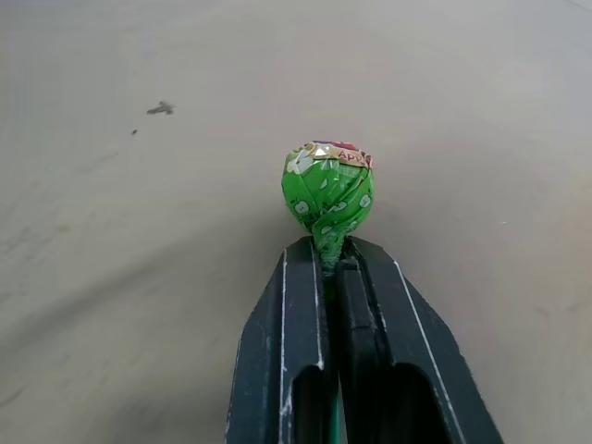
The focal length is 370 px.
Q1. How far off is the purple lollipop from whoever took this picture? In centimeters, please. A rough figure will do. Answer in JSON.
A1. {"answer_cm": null}

Q2. Find the lollipop. Give the pixel, then the depth in centimeters. Answer in JSON.
A2. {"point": [328, 196], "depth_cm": 9}

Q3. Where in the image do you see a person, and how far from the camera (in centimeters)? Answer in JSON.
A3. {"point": null, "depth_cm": null}

Q4. I'm wondering how far point (470, 289) is from point (142, 342). In centimeters, please. A rough figure will do. Answer in JSON.
A4. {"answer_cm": 8}

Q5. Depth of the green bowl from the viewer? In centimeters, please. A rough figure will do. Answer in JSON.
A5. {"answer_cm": null}

Q6. How far is point (525, 359) from me, looking through this camera? In centimeters, please. A rough figure will do. Answer in JSON.
A6. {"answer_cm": 9}

